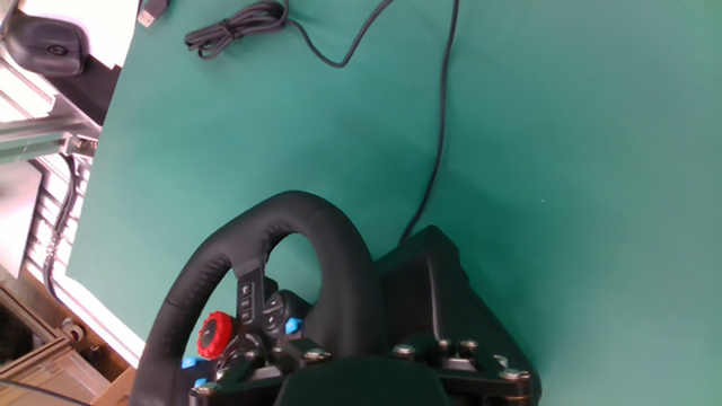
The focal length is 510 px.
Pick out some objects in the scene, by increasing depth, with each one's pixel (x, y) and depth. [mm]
1. black racing steering wheel: [346, 318], 278 mm
2. black coiled cable: [213, 32], 441 mm

